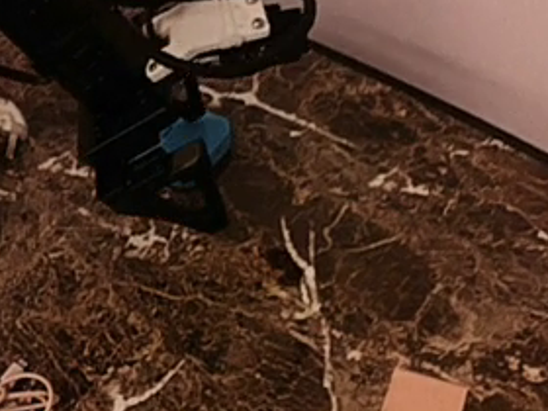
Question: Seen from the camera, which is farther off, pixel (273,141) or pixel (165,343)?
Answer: pixel (273,141)

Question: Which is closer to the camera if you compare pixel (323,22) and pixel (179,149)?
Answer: pixel (179,149)

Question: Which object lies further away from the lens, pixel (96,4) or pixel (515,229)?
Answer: pixel (515,229)

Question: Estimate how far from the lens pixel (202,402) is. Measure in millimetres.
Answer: 369

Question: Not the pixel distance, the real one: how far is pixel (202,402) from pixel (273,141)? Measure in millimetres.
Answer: 216

